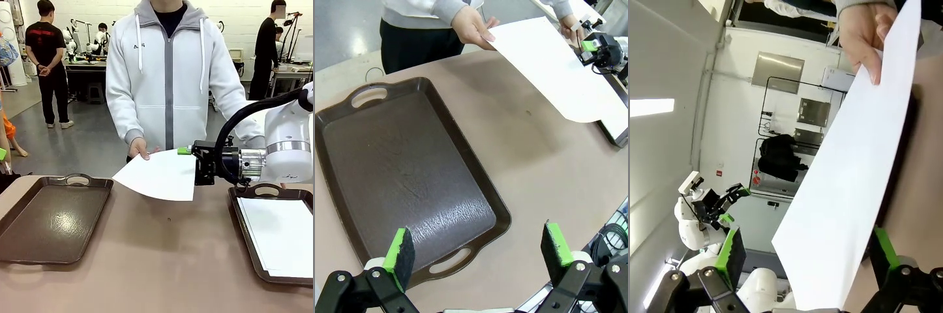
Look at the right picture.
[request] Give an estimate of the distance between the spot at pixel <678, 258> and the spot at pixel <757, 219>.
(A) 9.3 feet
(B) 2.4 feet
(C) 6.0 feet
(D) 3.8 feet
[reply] C
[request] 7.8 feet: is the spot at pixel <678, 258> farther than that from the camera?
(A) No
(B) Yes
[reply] B
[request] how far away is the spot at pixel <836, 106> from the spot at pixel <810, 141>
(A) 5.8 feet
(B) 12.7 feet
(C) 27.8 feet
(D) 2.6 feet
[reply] D
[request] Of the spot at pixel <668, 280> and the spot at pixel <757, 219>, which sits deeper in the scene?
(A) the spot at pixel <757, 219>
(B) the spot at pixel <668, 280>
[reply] A
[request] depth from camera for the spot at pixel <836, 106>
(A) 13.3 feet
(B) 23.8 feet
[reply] A
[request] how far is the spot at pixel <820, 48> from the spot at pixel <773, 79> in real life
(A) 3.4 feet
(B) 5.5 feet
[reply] A
